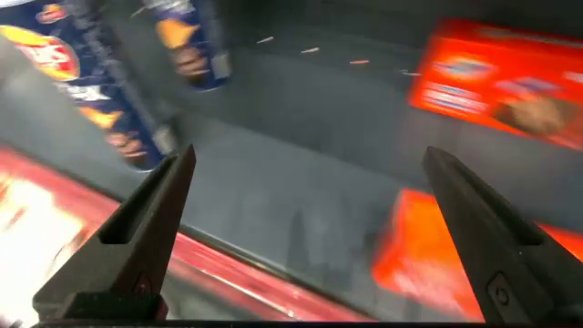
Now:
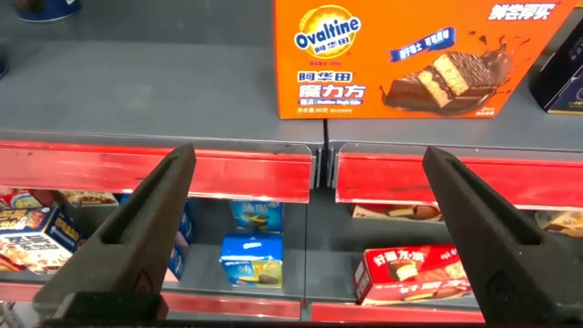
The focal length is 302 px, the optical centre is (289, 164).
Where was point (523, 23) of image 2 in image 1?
out of view
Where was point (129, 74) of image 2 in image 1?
[264, 180]
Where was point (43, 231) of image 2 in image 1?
hidden
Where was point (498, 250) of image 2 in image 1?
on the gripper
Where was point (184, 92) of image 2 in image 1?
[304, 219]
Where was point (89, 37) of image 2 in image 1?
[238, 119]
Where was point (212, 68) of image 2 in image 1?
[333, 196]
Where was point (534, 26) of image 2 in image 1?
out of view
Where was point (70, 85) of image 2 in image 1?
[218, 178]
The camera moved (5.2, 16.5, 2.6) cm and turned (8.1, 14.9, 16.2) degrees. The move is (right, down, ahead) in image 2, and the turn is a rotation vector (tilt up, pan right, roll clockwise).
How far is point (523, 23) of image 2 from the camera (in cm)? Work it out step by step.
Match in image 1: out of view, so can't triangulate
Estimated depth ≈ 18.0 cm
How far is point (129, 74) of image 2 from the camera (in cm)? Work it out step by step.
Match in image 1: (264, 180)
Lens distortion: small
With the camera's turn undone = (264, 180) rotated by (-8.1, -14.9, -16.2) degrees = (193, 244)
Shift in y = 244 - 74 = 170 px
Pixels from centre = 244 - 164 = 80 px
Depth = (focal length * move down - pixels from centre * move ahead) / shift = (302 * 16.5 - 80 * 2.6) / 170 = (4983 - 208) / 170 = 4775 / 170 = 28.1 cm
